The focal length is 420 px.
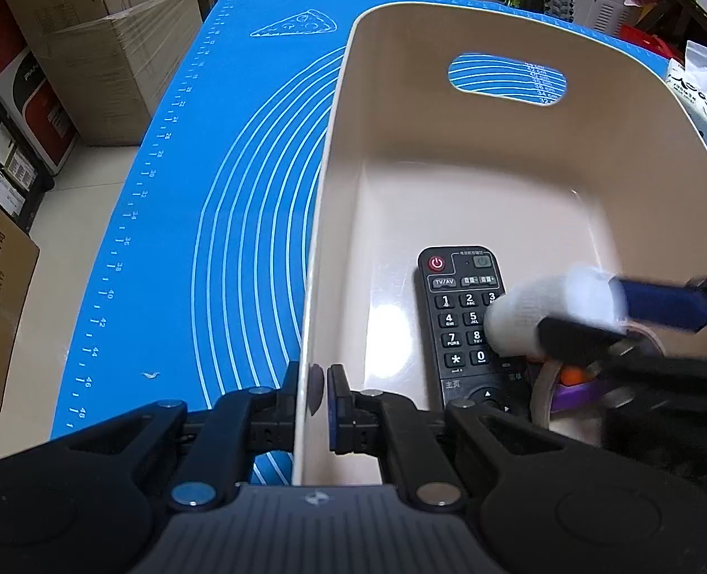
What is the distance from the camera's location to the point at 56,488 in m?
0.05

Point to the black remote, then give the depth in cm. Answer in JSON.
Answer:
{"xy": [457, 322], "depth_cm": 21.7}

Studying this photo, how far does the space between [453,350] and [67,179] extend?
1.03 meters

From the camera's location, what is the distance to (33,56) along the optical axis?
61.7 centimetres

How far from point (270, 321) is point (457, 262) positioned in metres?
0.11

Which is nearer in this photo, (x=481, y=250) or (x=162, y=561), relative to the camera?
(x=162, y=561)

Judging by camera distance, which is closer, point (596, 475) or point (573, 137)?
point (596, 475)

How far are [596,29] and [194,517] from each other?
166.4 centimetres

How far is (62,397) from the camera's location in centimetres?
20.6

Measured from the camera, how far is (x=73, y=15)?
0.53 metres

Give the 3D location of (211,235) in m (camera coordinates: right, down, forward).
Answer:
(-0.091, -0.033, 0.258)

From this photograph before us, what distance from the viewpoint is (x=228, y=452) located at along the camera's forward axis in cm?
7.1

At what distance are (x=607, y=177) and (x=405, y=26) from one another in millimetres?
176

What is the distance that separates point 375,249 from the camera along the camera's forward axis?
254 mm

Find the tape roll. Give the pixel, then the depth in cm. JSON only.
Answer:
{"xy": [550, 389], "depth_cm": 18.7}

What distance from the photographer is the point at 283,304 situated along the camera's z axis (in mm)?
240

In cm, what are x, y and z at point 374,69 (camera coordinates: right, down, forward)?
(1.4, -12.3, 21.4)

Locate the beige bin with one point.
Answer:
(317, 255)

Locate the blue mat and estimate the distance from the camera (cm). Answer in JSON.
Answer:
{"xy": [206, 188], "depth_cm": 27.3}

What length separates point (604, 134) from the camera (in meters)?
0.24

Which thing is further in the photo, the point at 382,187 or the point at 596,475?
the point at 382,187
